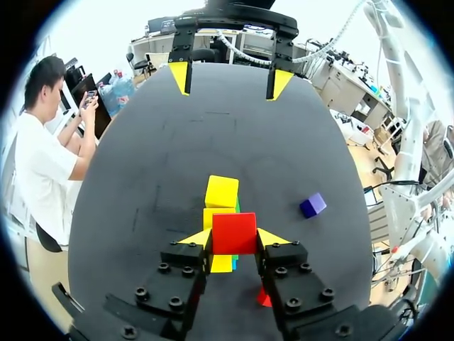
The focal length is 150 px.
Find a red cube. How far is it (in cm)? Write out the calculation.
Pixel: (234, 229)
Opposite edges: (211, 234), (257, 233)
Size in pixels = √((257 - 211)² + (234 - 233)²) = 46 px
Actual size ≈ 3.2 cm
Depth = focal length × actual size / size in pixels = 150 × 3.2 / 46 = 10.4 cm
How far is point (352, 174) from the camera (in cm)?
29.9
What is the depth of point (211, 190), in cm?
14.6
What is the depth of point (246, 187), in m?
0.251
